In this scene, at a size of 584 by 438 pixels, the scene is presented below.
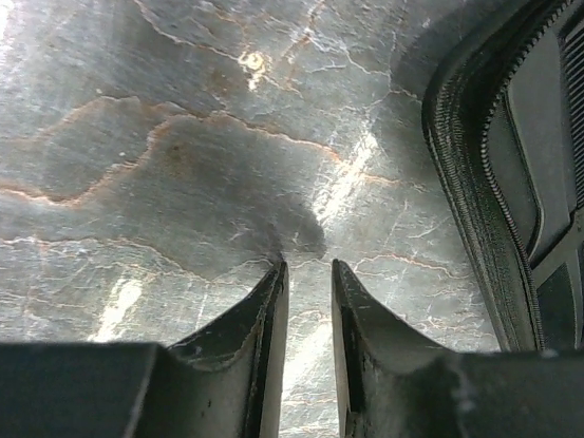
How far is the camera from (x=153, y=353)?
3.8 cm

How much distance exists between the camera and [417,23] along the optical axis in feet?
0.381

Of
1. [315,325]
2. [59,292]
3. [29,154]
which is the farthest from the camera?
[315,325]

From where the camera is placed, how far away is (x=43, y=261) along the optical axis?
0.120 metres

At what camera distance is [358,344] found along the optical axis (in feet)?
0.286

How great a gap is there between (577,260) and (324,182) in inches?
5.67

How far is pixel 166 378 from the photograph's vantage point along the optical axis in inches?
1.57

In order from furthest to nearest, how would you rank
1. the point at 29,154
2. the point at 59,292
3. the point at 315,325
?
the point at 315,325
the point at 59,292
the point at 29,154

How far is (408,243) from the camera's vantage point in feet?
0.545

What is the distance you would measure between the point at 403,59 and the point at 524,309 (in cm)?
11.0

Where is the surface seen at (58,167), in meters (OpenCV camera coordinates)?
(-0.059, -0.013, 0.107)

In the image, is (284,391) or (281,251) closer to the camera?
(281,251)

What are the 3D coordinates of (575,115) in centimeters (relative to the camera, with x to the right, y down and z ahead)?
(10.7, -3.9, 15.0)

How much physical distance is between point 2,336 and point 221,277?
0.067 meters

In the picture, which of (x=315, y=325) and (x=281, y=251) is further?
(x=315, y=325)

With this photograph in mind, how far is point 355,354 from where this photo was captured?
0.095 meters

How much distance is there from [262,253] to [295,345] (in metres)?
0.056

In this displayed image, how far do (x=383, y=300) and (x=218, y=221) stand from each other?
0.290 feet

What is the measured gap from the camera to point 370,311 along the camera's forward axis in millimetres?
97

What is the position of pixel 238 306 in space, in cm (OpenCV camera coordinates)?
(-1.3, 2.2, 10.4)

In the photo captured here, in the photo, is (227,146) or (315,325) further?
(315,325)

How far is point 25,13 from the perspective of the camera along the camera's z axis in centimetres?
8.8

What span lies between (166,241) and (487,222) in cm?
10.1
